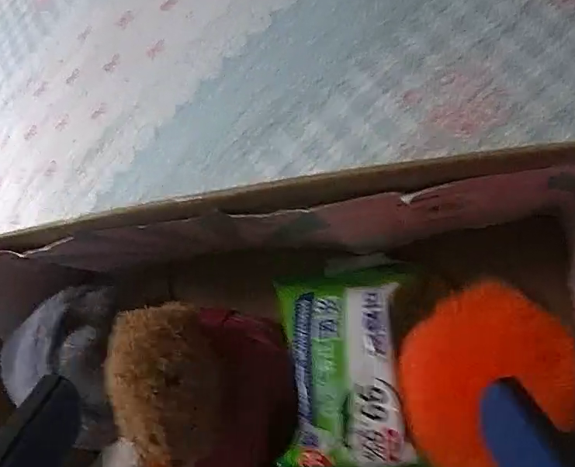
What's the z-distance of the grey fuzzy sock at [58, 338] from the camera?
[a] 0.213 meters
[b] 0.419 meters
[a] 0.213 meters
Depth to the brown plush toy at [167, 377], please.
[a] 0.370 meters
[b] 0.173 meters
[c] 0.081 meters
[d] 0.793 meters
[b] 0.173 meters
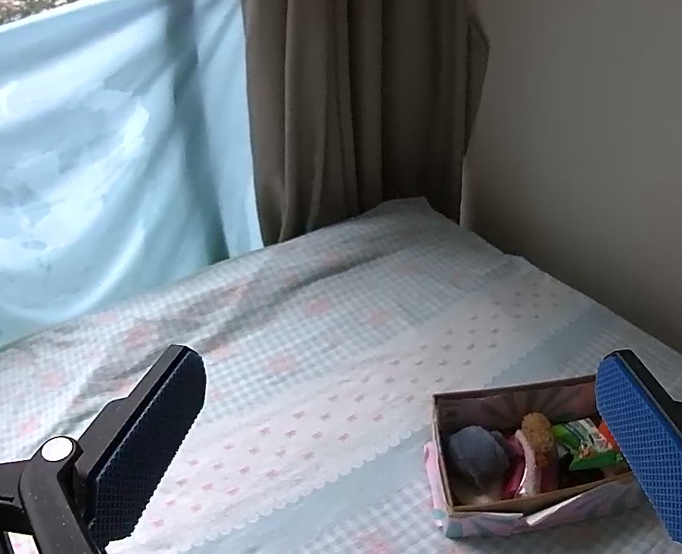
What's the z-distance of the blue-grey plush at [476, 455] from the camera?
[a] 0.523 meters
[b] 0.920 meters
[c] 1.617 meters
[a] 0.523 meters
Depth to the box at [524, 513], please.
[a] 0.458 meters
[b] 0.786 meters
[c] 0.268 meters
[d] 0.156 meters
[a] 0.458 meters
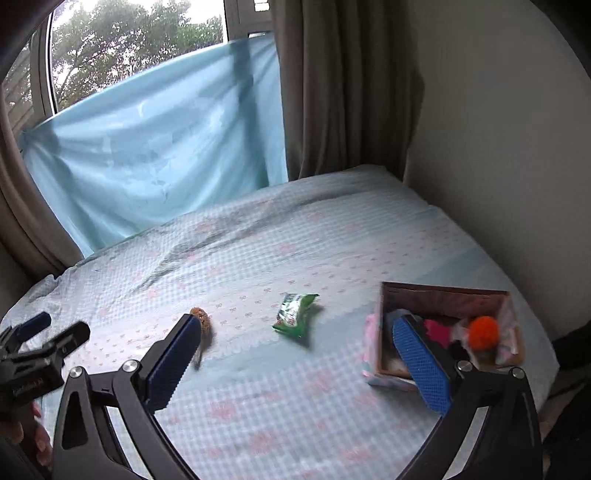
What's the z-distance of the box at [443, 291] from the camera?
[a] 0.617 meters
[b] 1.051 meters
[c] 0.363 meters
[d] 0.213 meters
[c] 0.363 meters
Depth to point [351, 312], please.
[a] 0.466 meters
[b] 0.236 meters
[a] 0.466 meters
